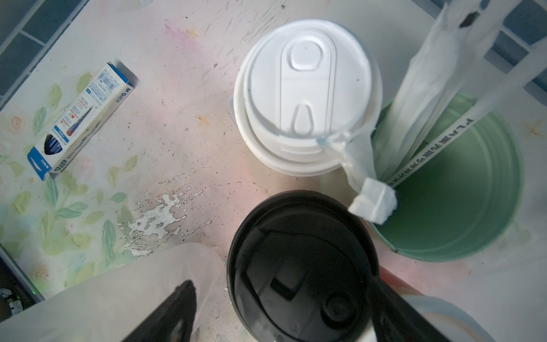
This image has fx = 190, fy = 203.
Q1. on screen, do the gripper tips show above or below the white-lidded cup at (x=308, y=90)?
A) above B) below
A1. B)

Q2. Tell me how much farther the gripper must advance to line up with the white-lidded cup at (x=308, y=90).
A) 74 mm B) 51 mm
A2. B)

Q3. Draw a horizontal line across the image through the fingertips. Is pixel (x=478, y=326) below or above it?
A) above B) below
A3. B)

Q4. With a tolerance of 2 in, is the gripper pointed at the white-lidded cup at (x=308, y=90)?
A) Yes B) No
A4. B)

